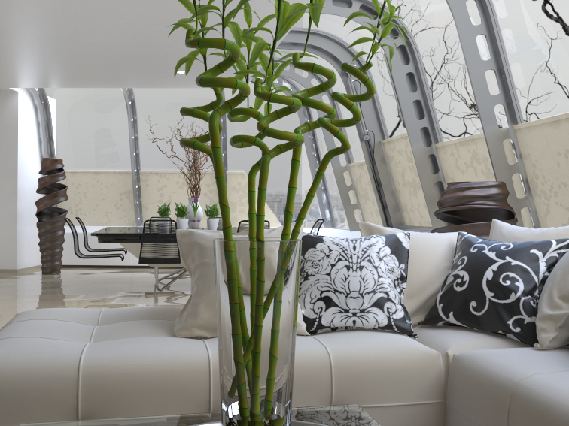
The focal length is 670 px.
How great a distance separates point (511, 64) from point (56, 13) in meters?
4.23

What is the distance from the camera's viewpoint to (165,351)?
250 centimetres

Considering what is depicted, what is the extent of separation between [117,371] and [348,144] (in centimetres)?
140

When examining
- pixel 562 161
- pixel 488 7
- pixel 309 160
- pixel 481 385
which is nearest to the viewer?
pixel 481 385

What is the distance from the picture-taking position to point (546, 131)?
16.6 ft

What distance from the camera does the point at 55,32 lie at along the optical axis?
7.16 m

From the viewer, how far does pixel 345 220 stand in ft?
36.1

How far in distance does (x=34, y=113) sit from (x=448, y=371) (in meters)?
10.3

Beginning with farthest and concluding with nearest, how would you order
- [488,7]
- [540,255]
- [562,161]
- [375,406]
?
[488,7], [562,161], [540,255], [375,406]

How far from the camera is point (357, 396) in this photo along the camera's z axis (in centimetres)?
254

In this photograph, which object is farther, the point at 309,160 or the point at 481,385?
the point at 309,160

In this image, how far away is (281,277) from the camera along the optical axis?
1444 mm

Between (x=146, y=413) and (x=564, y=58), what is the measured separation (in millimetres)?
3865

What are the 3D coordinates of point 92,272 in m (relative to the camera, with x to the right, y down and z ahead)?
(-3.13, 0.97, 10.93)

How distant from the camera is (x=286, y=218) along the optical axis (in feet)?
5.10

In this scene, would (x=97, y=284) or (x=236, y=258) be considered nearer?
(x=236, y=258)

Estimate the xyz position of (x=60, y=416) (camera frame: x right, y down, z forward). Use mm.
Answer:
(-773, 705, 2324)

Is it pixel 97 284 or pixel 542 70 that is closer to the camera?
pixel 542 70

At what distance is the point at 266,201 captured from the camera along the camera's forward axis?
39.3ft

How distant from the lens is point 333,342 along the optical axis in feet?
8.82

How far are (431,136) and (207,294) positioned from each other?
15.4 ft

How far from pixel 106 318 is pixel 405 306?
146 centimetres

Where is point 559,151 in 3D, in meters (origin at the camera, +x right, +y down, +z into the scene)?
(2.06, -0.46, 4.97)
